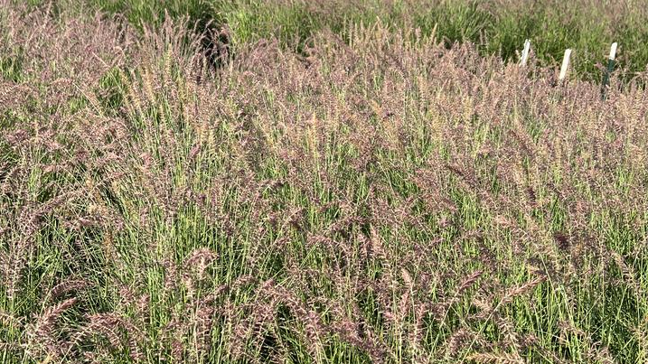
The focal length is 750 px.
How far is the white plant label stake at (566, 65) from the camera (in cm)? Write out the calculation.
Endpoints: (569, 48), (561, 82)
True size ≈ 22.8 cm
Size in pixels = √((569 - 561)² + (82 - 48)²) = 35 px
Depth = focal length × true size / size in pixels = 750 × 22.8 / 35 = 488.6 cm
